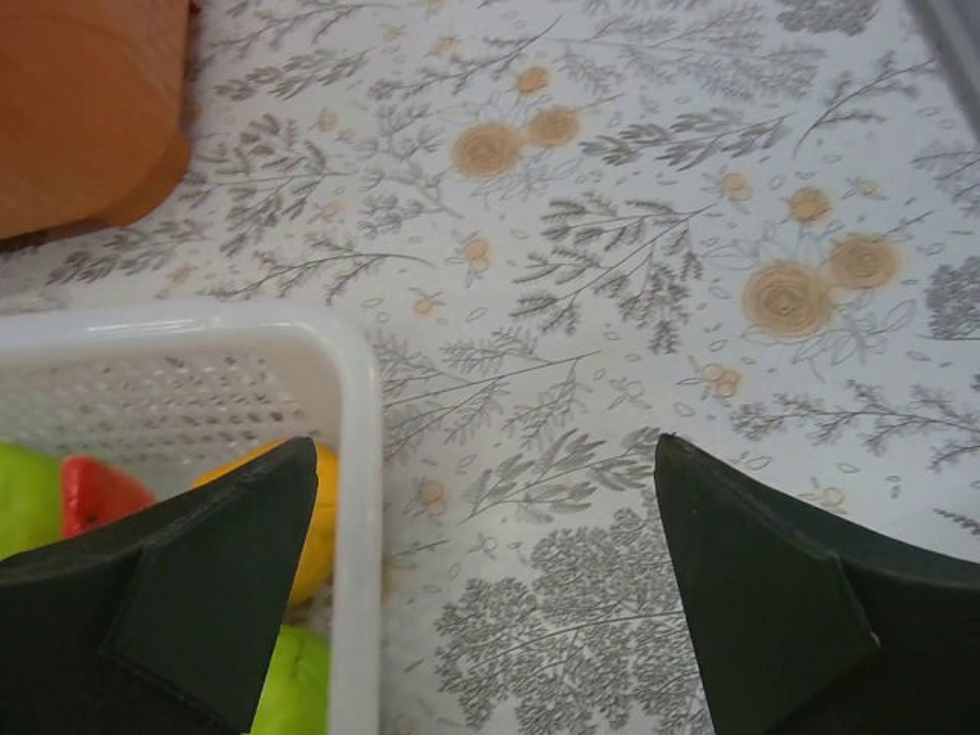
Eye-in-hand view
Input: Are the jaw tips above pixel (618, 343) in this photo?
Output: no
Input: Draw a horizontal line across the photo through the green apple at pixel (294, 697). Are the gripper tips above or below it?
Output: above
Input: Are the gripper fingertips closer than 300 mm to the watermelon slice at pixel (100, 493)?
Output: yes
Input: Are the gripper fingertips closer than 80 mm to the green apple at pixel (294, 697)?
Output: no
